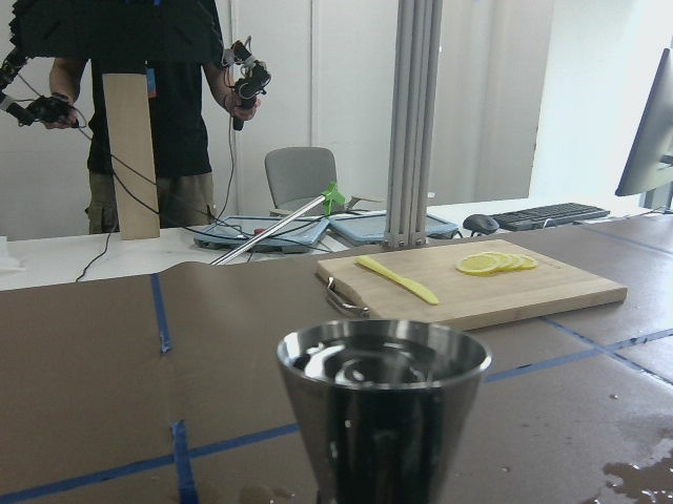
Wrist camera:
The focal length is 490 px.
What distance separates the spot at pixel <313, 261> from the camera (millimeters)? 745
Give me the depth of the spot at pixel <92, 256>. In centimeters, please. 110.6
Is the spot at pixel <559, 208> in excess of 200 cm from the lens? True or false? False
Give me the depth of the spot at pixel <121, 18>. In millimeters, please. 1104
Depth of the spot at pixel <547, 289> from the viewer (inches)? 23.4
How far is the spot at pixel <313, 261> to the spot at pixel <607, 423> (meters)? 0.460
